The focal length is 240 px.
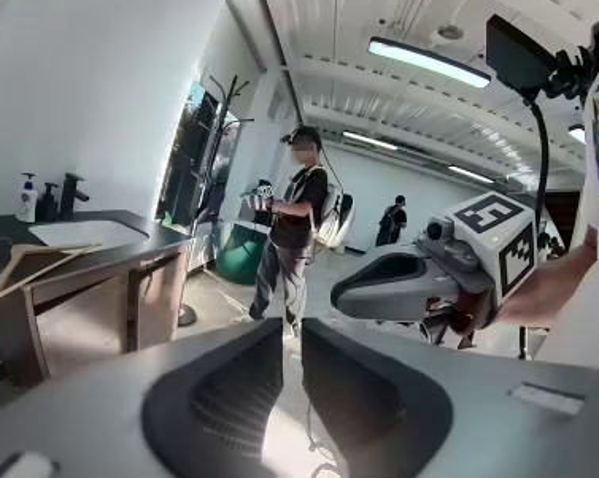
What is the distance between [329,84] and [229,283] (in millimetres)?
2910

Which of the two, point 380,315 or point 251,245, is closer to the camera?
point 380,315

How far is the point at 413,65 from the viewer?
203.3 cm

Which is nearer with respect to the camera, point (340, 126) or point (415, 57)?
point (415, 57)

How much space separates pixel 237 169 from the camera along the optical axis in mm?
2899

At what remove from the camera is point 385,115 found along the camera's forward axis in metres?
3.353

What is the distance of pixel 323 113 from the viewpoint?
3.721m

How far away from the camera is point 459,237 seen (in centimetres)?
18.2

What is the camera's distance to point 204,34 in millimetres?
1141

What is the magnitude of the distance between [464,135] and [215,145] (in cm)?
359.7

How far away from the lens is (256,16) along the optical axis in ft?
5.297

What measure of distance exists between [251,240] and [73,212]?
1485 mm

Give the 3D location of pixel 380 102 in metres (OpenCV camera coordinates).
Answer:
(1.182, -1.926, 3.004)

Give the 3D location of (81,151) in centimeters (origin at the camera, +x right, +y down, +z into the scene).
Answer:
(-94.0, -35.0, 76.7)

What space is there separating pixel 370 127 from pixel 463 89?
1.736m

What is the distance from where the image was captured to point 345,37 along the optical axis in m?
1.913

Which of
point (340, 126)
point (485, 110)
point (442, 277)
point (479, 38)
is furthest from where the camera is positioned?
point (340, 126)

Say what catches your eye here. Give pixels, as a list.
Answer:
- hanger [40, 264]
